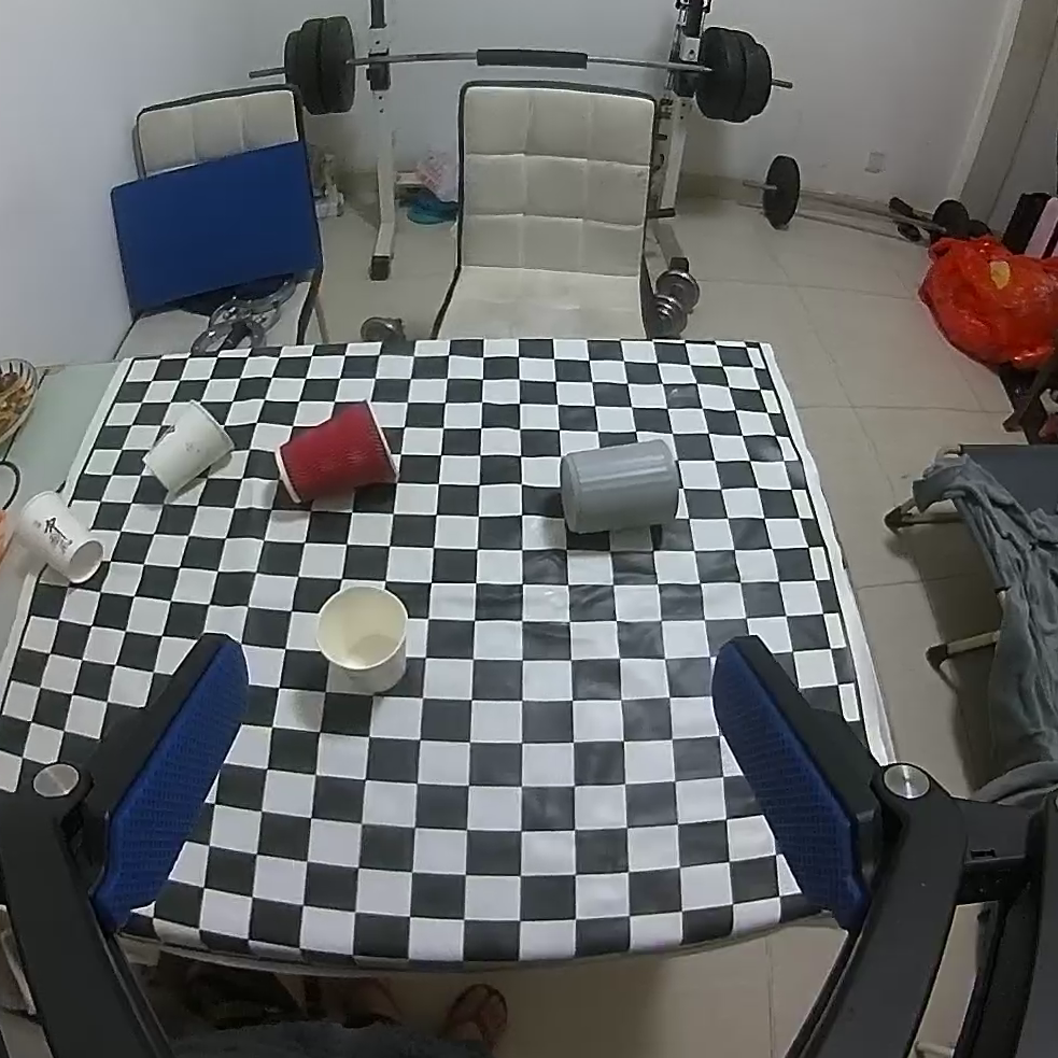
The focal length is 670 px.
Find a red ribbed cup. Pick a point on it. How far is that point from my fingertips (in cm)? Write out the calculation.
Where the fingertips would meet: at (484, 646), depth ≈ 12.9 cm
Red ribbed cup: at (336, 451), depth ≈ 65.8 cm
Ahead = object depth - fingertip depth = 65.8 - 12.9 = 52.9 cm
Right of the fingertips ≈ -14.4 cm
Down from the fingertips ≈ -4.8 cm
Straight-line distance = √(ahead² + right² + down²) = √(52.9² + (-14.4)² + (-4.8)²) = 55.0 cm
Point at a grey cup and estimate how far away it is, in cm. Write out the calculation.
Pixel: (619, 483)
Edge pixels: (562, 495), (679, 478)
Size in pixels = √((679 - 562)² + (495 - 478)²) = 118 px
Real size ≈ 11.6 cm
Depth = focal length × real size / size in pixels = 670 × 11.6 / 118 = 65.9 cm
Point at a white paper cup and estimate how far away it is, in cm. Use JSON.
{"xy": [363, 637], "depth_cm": 53.4}
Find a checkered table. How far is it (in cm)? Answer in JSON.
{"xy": [538, 809], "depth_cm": 50.5}
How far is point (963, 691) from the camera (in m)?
1.226
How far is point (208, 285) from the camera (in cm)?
138.9
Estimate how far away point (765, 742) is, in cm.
9.5
